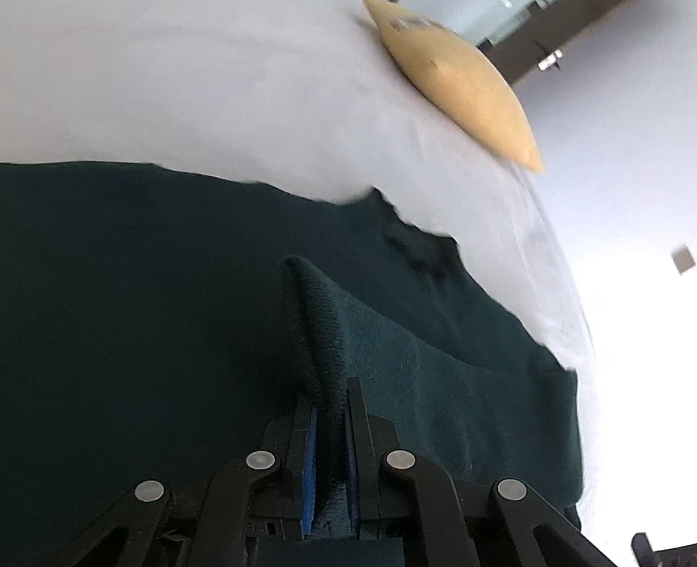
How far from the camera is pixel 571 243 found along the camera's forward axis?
1.603 meters

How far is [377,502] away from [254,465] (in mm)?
28

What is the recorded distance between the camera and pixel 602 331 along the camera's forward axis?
4.413 feet

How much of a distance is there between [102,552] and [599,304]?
1.825 m

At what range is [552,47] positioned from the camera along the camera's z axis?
179.2 cm

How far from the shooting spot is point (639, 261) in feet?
4.177

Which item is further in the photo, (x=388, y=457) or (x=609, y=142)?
(x=609, y=142)

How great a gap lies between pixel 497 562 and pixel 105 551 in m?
0.078

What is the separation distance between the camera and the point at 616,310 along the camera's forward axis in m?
1.315

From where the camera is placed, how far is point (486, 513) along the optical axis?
0.207ft

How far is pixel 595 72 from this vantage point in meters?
1.608

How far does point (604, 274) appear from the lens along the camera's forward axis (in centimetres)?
141.0

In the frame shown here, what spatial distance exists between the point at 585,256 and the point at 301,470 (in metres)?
1.883

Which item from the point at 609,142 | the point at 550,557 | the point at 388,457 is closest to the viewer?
the point at 550,557

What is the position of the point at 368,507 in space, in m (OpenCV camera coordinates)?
(0.005, 0.045, 0.064)

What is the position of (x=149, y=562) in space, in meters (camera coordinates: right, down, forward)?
(-0.035, 0.050, 0.043)

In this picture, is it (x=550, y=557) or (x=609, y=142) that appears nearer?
(x=550, y=557)

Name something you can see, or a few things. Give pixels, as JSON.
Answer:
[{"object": "bed", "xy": [106, 65]}, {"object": "yellow cushion", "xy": [457, 77]}, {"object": "sweater", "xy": [106, 299]}]
